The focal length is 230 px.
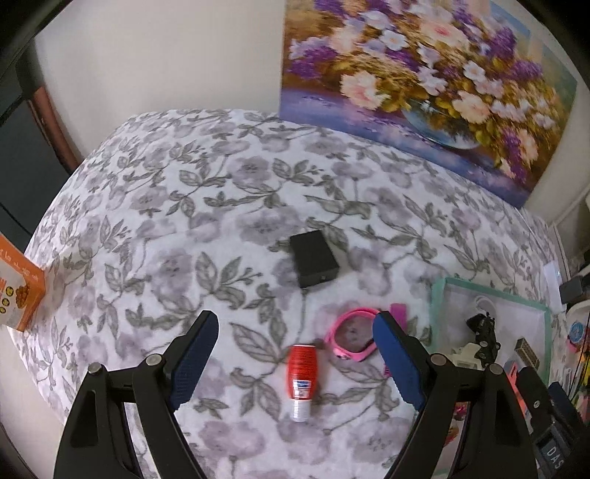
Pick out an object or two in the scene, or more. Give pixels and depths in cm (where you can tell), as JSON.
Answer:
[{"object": "tabletop", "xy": [207, 236], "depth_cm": 25.9}, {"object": "red bottle", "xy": [303, 370], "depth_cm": 18.4}, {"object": "magenta comb", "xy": [399, 313]}, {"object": "pink watch", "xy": [352, 337], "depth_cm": 21.6}, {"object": "orange carton", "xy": [20, 291]}, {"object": "black box", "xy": [313, 264], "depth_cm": 22.4}]

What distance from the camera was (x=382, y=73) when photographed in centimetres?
26.9

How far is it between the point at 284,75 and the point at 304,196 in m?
0.254

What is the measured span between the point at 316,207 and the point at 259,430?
26.8 centimetres

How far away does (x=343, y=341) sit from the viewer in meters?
0.215

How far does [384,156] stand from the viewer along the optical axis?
0.352 metres

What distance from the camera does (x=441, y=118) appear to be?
0.287 m

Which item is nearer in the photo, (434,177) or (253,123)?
(434,177)

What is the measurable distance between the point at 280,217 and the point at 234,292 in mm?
105

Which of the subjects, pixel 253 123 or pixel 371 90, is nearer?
pixel 371 90

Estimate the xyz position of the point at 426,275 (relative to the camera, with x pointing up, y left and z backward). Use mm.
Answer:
(-28, -166, -248)

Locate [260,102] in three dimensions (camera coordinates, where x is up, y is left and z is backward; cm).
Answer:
(32.2, 7.2, -40.1)

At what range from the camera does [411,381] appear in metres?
0.066

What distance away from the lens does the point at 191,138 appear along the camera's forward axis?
0.370 meters

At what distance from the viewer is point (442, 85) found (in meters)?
0.239

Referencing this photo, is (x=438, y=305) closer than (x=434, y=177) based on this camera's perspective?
Yes

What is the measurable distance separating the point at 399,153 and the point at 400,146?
0.018 meters

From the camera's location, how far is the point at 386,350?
9.4cm
